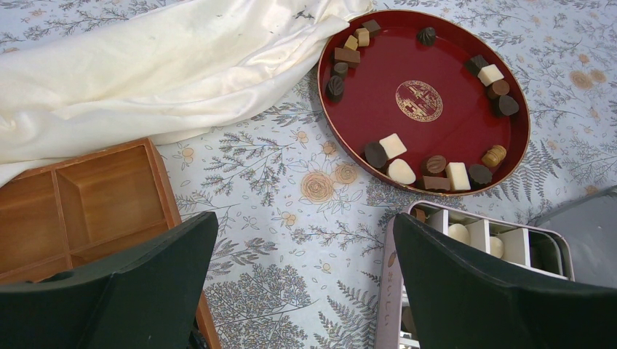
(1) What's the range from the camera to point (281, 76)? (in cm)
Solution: Roughly 36.9 cm
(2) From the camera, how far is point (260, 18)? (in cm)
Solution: Roughly 40.9 cm
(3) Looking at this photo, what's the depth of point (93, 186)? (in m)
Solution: Roughly 0.329 m
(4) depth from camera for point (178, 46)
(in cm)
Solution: Roughly 35.9 cm
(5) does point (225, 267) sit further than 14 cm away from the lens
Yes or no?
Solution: Yes
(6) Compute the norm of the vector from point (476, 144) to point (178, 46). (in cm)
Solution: Roughly 39.9 cm
